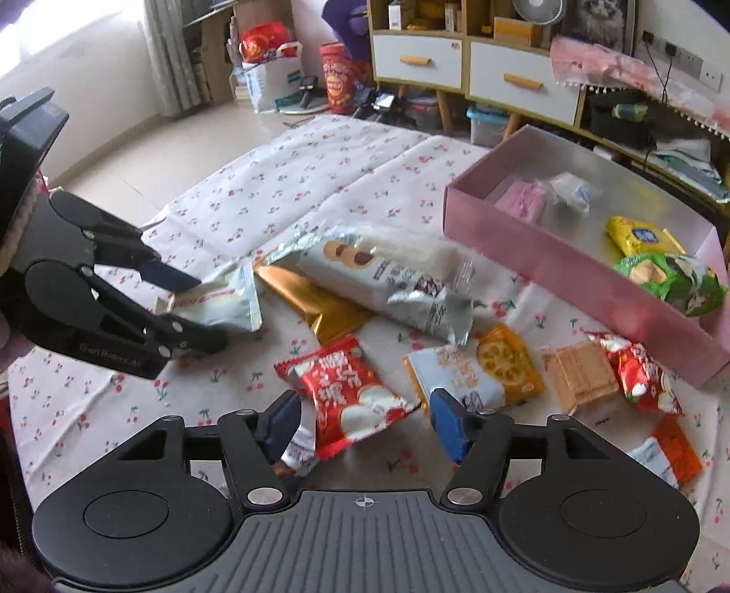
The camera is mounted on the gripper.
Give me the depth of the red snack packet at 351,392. 16.2 centimetres.
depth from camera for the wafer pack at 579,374 16.4 centimetres.
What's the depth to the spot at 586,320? 20.8 centimetres.
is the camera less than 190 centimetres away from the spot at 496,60 Yes.
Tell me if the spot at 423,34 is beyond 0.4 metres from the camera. Yes.
